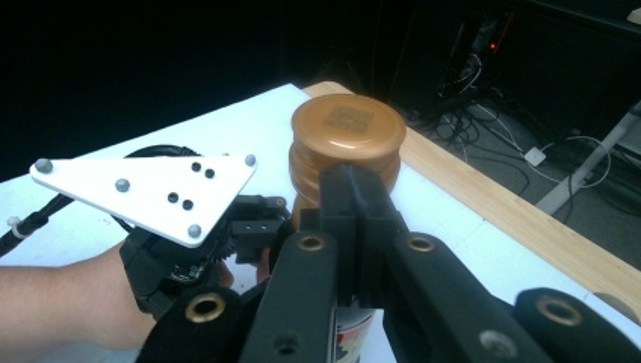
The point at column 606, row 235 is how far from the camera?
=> 124.1 centimeters.
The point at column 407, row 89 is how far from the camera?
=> 153.8 centimeters.
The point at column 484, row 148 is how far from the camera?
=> 161.6 centimeters.
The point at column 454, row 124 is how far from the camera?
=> 174.7 centimeters.
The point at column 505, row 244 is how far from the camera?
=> 37.6 centimeters.
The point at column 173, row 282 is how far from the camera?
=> 16.4 centimeters.
